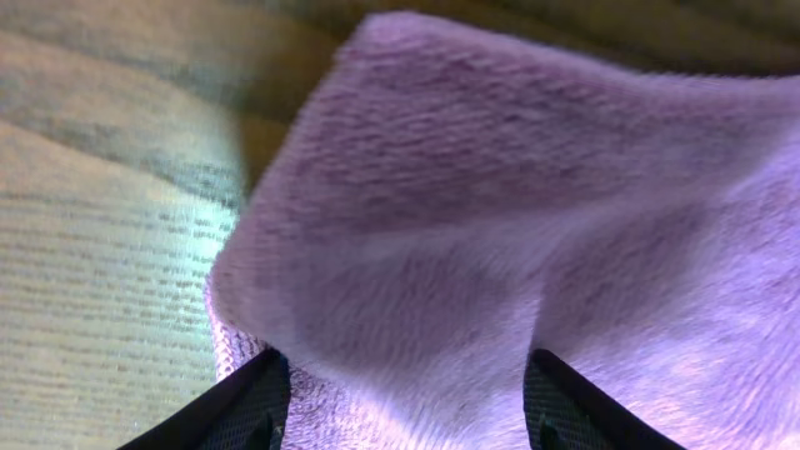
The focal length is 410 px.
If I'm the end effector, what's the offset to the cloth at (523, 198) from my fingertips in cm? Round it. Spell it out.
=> right by two centimetres; up by four centimetres; forward by zero centimetres
